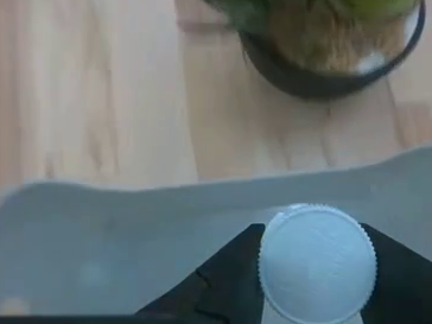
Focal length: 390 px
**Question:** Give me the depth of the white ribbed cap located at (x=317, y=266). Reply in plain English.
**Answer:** About 7.8 cm from the camera.

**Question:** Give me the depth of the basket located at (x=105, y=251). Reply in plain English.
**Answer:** About 21.5 cm from the camera.

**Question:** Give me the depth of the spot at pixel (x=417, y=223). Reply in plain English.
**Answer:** About 19.7 cm from the camera.

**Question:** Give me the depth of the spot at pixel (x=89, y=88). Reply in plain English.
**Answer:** About 24.8 cm from the camera.

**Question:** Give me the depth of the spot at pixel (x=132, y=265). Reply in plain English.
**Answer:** About 21.3 cm from the camera.

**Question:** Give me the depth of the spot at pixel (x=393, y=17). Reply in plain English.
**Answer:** About 17.9 cm from the camera.

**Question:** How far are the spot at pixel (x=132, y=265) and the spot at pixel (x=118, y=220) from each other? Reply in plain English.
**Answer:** About 2.6 cm apart.

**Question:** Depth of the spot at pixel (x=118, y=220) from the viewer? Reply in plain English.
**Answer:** The camera is 21.9 cm from the spot at pixel (x=118, y=220).

